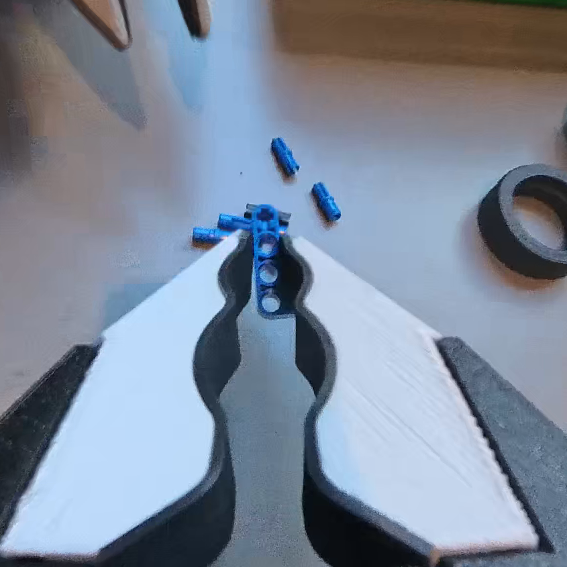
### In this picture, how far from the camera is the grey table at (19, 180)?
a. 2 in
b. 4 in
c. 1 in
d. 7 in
d. 7 in

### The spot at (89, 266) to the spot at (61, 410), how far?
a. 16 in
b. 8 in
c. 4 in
c. 4 in

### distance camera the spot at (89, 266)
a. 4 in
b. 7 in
b. 7 in

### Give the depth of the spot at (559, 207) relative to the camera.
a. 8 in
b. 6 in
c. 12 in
a. 8 in

